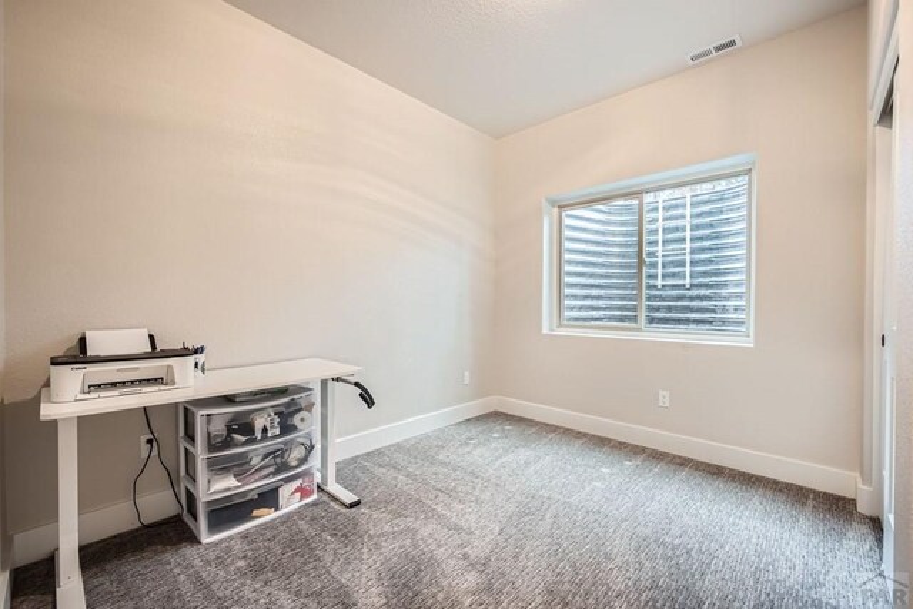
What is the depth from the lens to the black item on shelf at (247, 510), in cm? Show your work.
Edges: (207, 522), (279, 497)
True size across the line of sight ≈ 36.2 cm
Apparent size = √((279 - 207)² + (522 - 497)²) = 76 px
Focal length ≈ 410 px
Depth = focal length · true size / apparent size = 410 · 36.2 / 76 = 195.3 cm
